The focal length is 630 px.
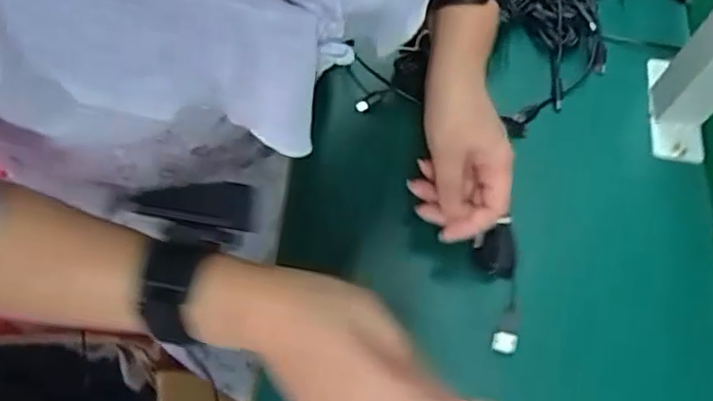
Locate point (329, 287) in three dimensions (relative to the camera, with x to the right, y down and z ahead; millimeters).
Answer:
(-16, 46, 341)

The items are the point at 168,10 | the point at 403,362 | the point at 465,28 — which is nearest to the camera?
the point at 168,10

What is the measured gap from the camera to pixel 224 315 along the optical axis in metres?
0.331

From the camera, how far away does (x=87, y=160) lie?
439 mm

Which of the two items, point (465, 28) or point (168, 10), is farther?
point (465, 28)

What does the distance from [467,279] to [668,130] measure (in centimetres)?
22.0

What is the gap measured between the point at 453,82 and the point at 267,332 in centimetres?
21.6

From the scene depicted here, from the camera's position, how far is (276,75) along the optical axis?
28.4 centimetres

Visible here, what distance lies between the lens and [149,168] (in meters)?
0.464

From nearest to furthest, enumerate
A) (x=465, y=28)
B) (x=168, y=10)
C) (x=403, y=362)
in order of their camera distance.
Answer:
1. (x=168, y=10)
2. (x=403, y=362)
3. (x=465, y=28)

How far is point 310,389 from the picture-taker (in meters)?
0.327

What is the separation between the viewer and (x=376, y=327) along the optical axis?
0.337m

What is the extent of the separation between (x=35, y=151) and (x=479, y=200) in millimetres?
313

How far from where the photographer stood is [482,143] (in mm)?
437

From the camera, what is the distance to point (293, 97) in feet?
0.990

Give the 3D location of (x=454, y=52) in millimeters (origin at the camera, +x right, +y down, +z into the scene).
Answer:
(65, -102, 436)

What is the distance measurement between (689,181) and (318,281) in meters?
0.379

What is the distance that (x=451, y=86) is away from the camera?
0.436m

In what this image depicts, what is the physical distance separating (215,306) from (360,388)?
0.283ft

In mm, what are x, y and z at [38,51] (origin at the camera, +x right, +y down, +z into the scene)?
(-112, -52, 210)

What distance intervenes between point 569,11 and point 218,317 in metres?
0.439
